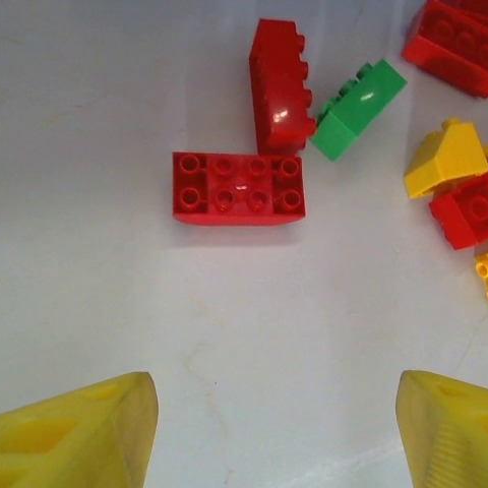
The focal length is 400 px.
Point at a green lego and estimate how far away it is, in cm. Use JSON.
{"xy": [347, 114], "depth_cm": 19.7}
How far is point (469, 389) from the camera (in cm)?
7.9
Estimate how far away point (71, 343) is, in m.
0.177
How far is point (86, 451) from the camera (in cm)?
6.3
